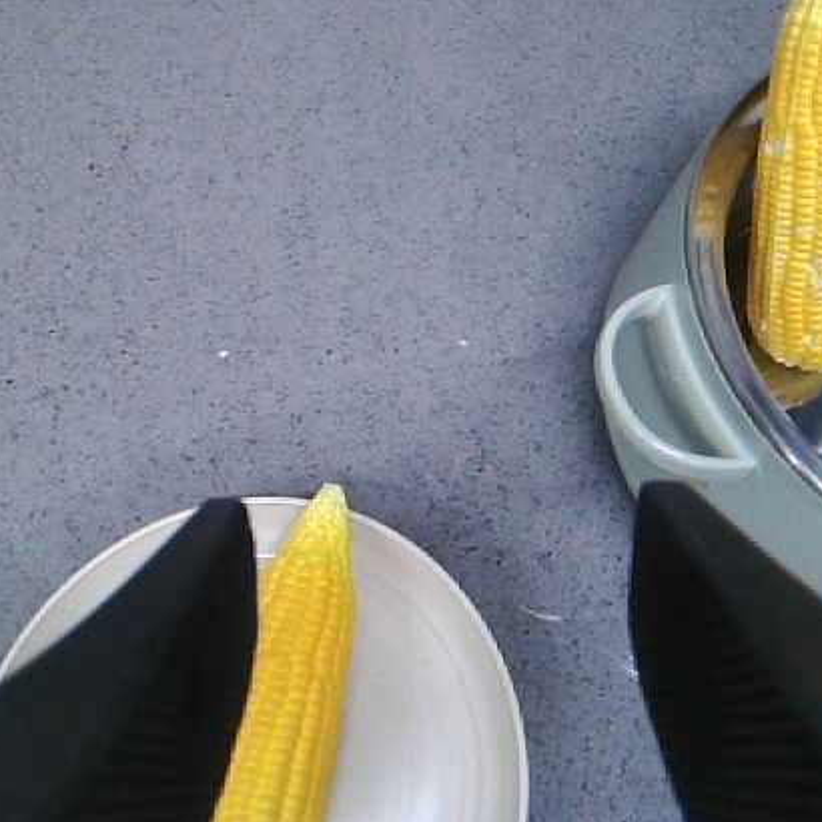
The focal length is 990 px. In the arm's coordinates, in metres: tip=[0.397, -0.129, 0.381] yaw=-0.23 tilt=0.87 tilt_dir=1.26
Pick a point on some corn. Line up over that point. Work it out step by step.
Corn: pixel (289, 734)
Where the gripper would land: (351, 747)
Gap right in the image ≈ -0.022 m
Gap up in the image ≈ 0.001 m
Image right, in the arm's axes = (cos(yaw), sin(yaw)) = (cos(-0.23), sin(-0.23)) = (0.974, -0.228)
Image up, in the arm's axes = (-sin(yaw), cos(yaw)) = (0.228, 0.974)
Move = gap right * image right + gap up * image up = -0.022 * (0.974, -0.228) + 0.001 * (0.228, 0.974) = (-0.021, 0.006) m
Target = tip + move = (0.397, -0.129) + (-0.021, 0.006) = (0.376, -0.123) m
Length of the move = sqrt((-0.021)^2 + 0.006^2) = 0.022 m
Lined up before the move (within 0.02 m)? 0.022 >= 0.02, so no
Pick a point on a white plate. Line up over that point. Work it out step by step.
White plate: pixel (432, 748)
Where the gripper would land: (351, 747)
Gap right in the image ≈ 0.030 m
Gap up in the image ≈ 0.000 m
Image right, in the arm's axes = (cos(yaw), sin(yaw)) = (cos(-0.23), sin(-0.23)) = (0.974, -0.228)
Image up, in the arm's axes = (-sin(yaw), cos(yaw)) = (0.228, 0.974)
Move = gap right * image right + gap up * image up = 0.030 * (0.974, -0.228) + 0.000 * (0.228, 0.974) = (0.029, -0.007) m
Target = tip + move = (0.397, -0.129) + (0.029, -0.007) = (0.426, -0.136) m
Length of the move = sqrt(0.029^2 + (-0.007)^2) = 0.030 m
Lined up before the move (within 0.02 m)? 0.030 >= 0.02, so no
